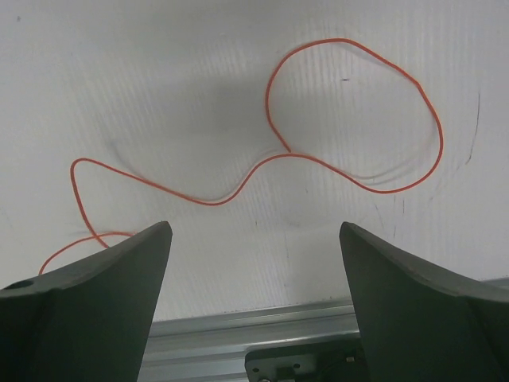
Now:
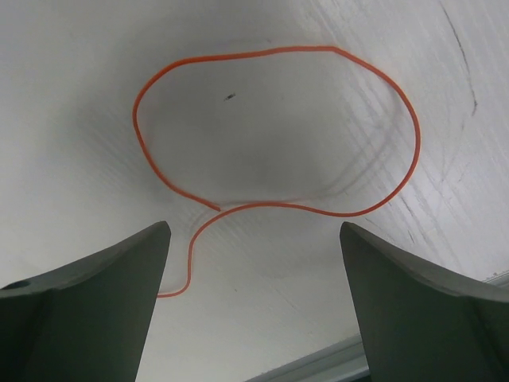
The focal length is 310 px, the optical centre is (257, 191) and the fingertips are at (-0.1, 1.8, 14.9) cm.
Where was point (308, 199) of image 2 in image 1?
[351, 171]
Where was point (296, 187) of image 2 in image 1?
[347, 160]
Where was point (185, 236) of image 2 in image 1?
[253, 159]
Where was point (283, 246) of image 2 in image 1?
[313, 199]
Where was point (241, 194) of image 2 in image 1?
[310, 147]
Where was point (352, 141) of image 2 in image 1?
[399, 143]
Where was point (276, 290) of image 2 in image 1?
[286, 234]
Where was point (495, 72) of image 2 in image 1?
[486, 144]
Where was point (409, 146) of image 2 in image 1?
[430, 162]
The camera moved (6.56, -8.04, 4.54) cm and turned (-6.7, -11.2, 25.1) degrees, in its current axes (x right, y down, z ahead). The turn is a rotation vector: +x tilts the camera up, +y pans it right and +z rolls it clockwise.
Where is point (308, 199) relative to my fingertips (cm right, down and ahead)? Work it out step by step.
Same point in image 1: (351, 171)
Lens distortion: small
Corrected for the turn = (351, 171) rotated by (6.7, 11.2, -25.1) degrees = (395, 76)
Disparity in y = 76 - 199 = -123 px
Pixels from centre = 76 - 191 = -115 px
Depth = (focal length · move down - pixels from centre · move ahead) / disparity = (310 · (-8.04) - (-115) · 4.54) / (-123) = (-2492.4 - (-522.1)) / (-123) = -1970.3 / (-123) = 16.0 cm
Right of the camera = (x - centre x) · depth / focal length = (308 - 257) · 16.0 / 310 = 2.6 cm
Down from the camera = (y - centre y) · depth / focal length = (199 - 191) · 16.0 / 310 = 0.4 cm
Offset = (right, down, depth) - fingertips = (2.6, 0.4, 16.0) - (-0.1, 1.8, 14.9) = (2.7, -1.4, 1.1) cm
Between the fingers? no
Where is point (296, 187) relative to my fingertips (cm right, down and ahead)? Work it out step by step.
Same point in image 1: (347, 160)
Lens distortion: small
Corrected for the turn = (347, 160) rotated by (6.7, 11.2, -25.1) degrees = (386, 67)
Disparity in y = 67 - 187 = -120 px
Pixels from centre = 67 - 191 = -124 px
Depth = (focal length · move down - pixels from centre · move ahead) / disparity = (310 · (-8.04) - (-124) · 4.54) / (-120) = (-2492.4 - (-562.96)) / (-120) = -1929.44 / (-120) = 16.1 cm
Right of the camera = (x - centre x) · depth / focal length = (296 - 257) · 16.1 / 310 = 2.0 cm
Down from the camera = (y - centre y) · depth / focal length = (187 - 191) · 16.1 / 310 = -0.2 cm
Offset = (right, down, depth) - fingertips = (2.0, -0.2, 16.1) - (-0.1, 1.8, 14.9) = (2.1, -2.0, 1.2) cm
Between the fingers? no
